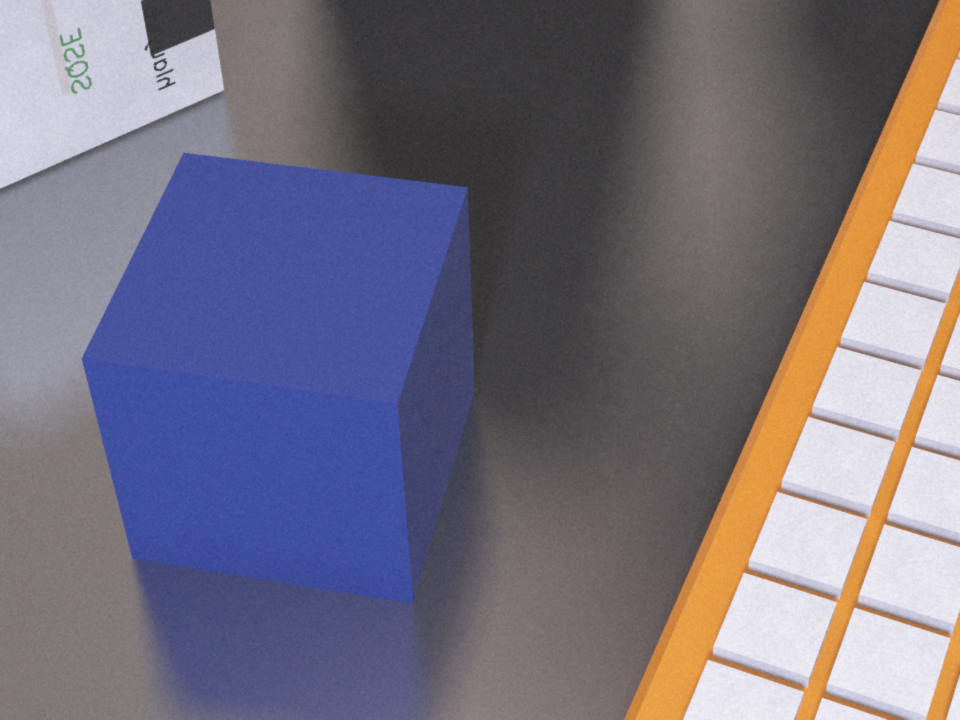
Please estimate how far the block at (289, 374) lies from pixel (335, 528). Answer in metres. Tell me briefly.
About 0.035 meters, straight-line.
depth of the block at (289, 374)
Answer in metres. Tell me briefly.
I'd estimate 0.298 meters.
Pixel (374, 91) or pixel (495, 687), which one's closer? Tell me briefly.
It's pixel (495, 687).
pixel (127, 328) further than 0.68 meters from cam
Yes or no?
no
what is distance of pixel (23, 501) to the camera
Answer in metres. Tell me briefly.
The camera is 0.349 meters from pixel (23, 501).
